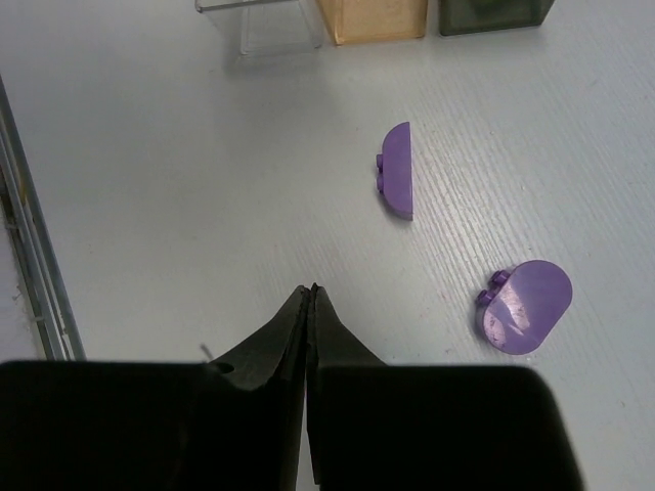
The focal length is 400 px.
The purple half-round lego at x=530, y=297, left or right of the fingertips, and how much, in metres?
0.131 to the right
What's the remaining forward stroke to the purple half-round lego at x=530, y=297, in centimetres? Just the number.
5.3
